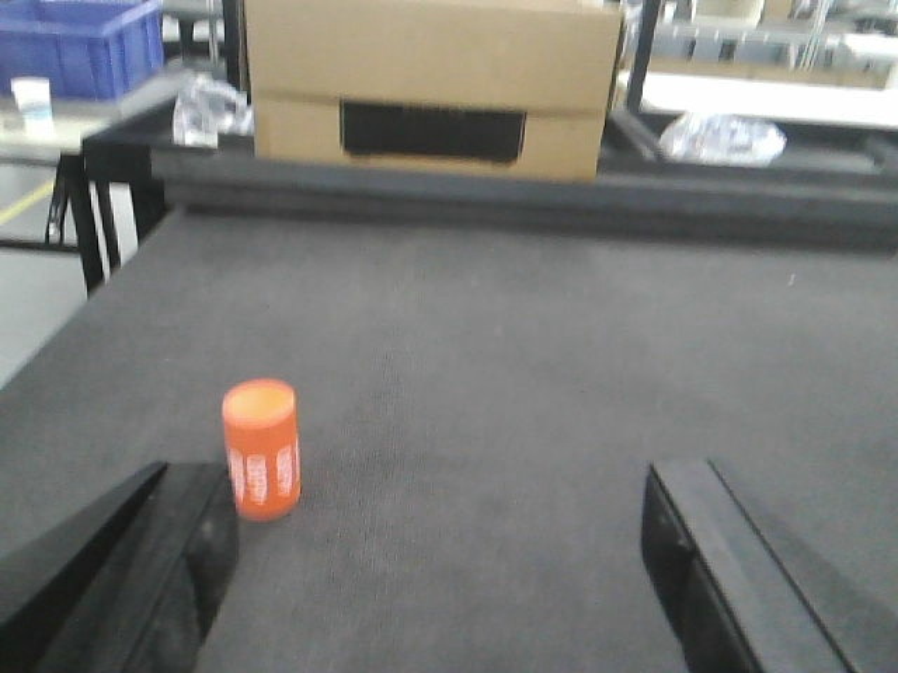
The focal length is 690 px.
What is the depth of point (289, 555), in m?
0.442
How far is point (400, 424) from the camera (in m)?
0.568
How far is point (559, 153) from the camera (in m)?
0.935
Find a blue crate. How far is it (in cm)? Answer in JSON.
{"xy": [98, 48], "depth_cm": 136.5}
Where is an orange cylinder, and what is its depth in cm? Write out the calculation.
Location: (260, 414)
Edges: (257, 380), (267, 519)
Size in the image = sqrt((267 - 257)**2 + (519 - 380)**2) = 139 px
Real size ~ 9.3 cm
Distance = focal length * real size / size in the image = 690 * 9.3 / 139 = 46.2 cm
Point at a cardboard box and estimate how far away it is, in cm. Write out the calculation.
Location: (494, 87)
Edges: (253, 89), (611, 89)
Size in the image = 611 - 253 = 358 px
Real size ~ 45.4 cm
Distance = focal length * real size / size in the image = 690 * 45.4 / 358 = 87.5 cm
